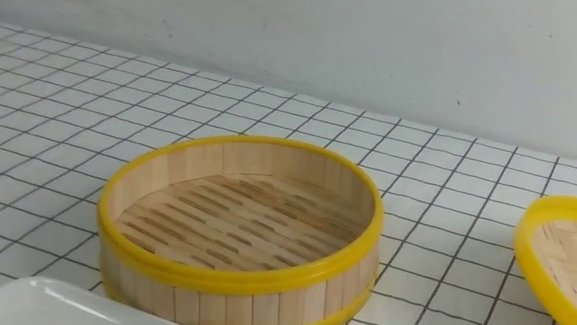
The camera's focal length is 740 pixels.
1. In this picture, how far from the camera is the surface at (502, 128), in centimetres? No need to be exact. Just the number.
85
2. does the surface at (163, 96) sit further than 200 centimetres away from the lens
no
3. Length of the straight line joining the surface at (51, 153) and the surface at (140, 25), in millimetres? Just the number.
338
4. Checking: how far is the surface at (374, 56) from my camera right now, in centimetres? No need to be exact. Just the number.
91
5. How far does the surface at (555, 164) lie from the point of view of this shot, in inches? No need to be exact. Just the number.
32
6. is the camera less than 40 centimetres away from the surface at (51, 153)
no
